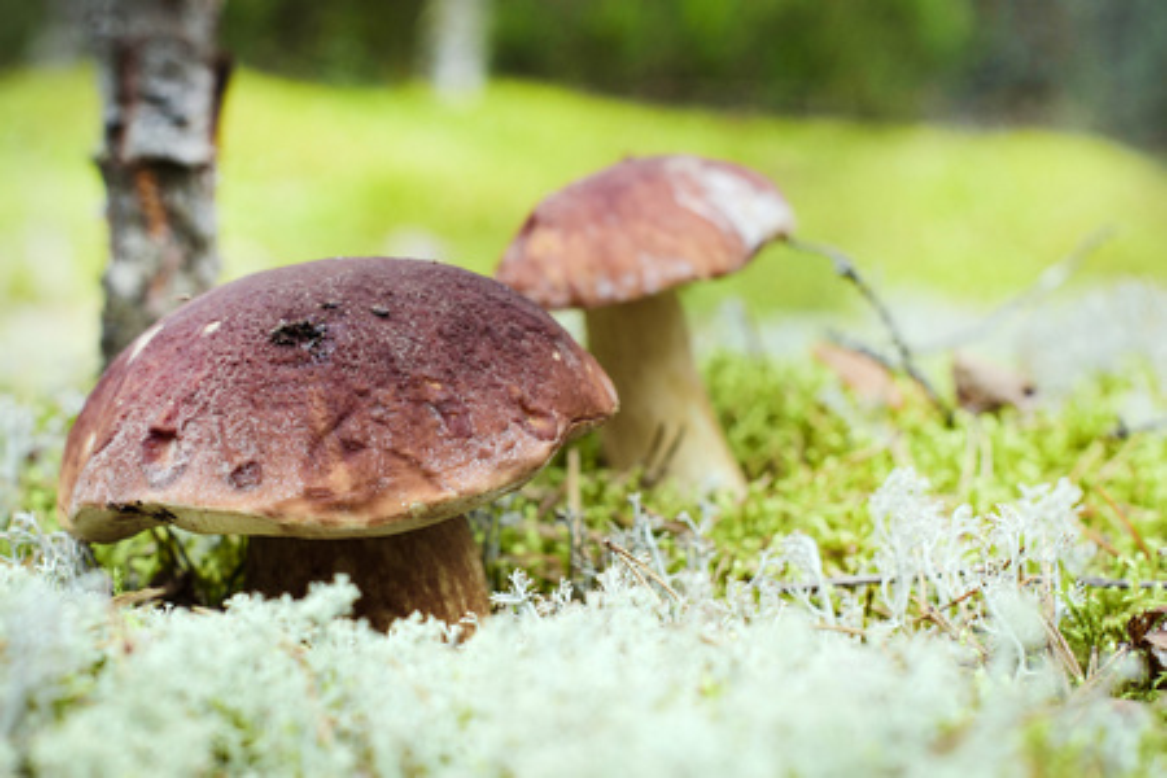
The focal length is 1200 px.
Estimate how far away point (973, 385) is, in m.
0.439
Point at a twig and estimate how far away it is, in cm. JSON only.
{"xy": [1025, 294], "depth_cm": 42.8}
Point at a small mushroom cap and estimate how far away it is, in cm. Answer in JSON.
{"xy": [328, 405], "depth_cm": 24.2}
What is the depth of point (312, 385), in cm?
24.5
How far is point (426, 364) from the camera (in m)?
0.250
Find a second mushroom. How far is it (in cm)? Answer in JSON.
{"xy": [639, 296], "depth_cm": 33.8}
